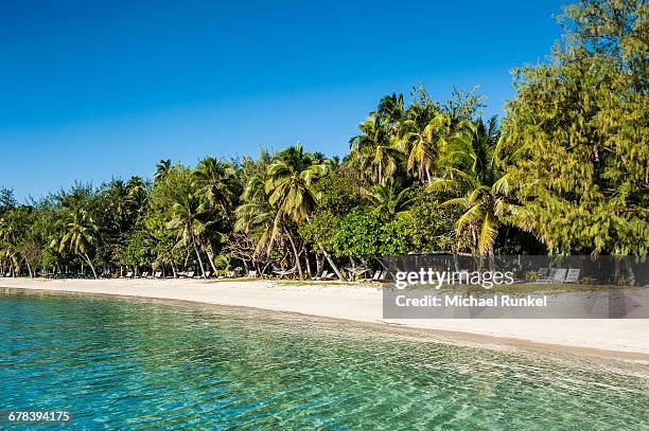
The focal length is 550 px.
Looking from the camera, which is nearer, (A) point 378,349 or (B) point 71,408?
(B) point 71,408

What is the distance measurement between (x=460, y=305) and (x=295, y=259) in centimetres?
2720

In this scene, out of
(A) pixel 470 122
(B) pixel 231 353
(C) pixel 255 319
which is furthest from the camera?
(A) pixel 470 122

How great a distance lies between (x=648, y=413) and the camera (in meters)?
9.71

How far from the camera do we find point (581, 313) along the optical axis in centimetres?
1861

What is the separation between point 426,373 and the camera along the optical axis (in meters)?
12.9

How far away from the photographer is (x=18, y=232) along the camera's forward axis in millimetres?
76438

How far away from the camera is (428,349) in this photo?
1551cm

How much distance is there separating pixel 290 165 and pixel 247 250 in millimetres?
12629

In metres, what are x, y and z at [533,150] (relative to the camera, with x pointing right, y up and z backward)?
(6.58, 2.03, -17.12)

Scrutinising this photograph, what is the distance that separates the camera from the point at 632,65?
1619 cm

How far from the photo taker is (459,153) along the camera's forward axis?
28016 mm

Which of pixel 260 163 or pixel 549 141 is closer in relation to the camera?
pixel 549 141

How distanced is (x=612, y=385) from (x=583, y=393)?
2.74 ft

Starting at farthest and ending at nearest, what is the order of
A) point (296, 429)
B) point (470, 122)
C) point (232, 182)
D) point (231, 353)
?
point (232, 182)
point (470, 122)
point (231, 353)
point (296, 429)

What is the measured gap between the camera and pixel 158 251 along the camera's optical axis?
182ft

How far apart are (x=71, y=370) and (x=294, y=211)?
88.9 ft

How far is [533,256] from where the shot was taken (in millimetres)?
31031

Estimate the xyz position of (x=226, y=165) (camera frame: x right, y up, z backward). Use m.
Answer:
(-9.83, 4.99, -54.62)

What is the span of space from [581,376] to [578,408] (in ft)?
7.45

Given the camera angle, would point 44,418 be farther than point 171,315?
No

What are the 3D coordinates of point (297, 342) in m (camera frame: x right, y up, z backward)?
(-0.85, -3.99, -17.08)

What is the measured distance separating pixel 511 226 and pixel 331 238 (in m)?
11.6
